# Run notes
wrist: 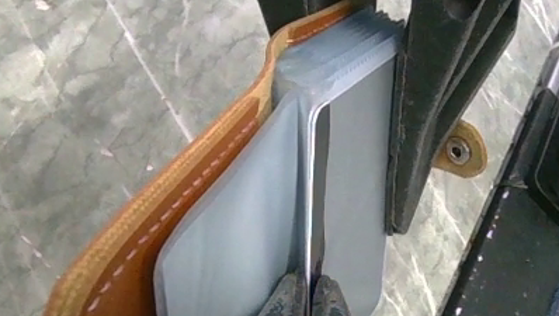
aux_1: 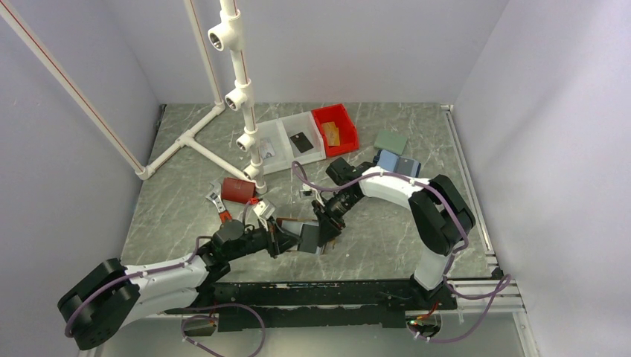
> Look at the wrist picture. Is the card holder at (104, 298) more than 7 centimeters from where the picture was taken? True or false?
True
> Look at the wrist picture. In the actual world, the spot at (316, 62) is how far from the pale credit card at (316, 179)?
approx 2.6 centimeters
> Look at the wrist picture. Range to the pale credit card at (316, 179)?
Its depth is about 13.5 centimeters.
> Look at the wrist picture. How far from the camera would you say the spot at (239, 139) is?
Its depth is about 11.6 centimeters.
